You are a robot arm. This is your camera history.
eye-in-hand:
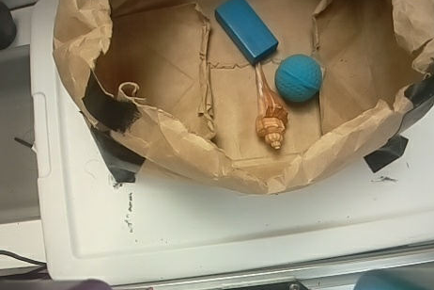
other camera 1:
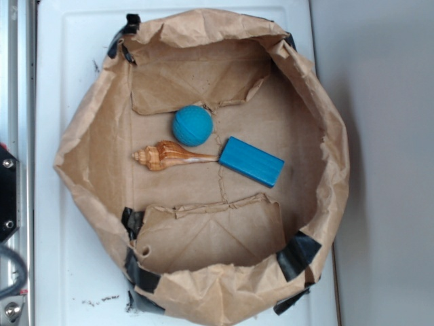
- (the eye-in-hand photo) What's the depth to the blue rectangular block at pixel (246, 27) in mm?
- 281 mm
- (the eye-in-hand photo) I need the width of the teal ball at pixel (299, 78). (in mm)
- 40 mm
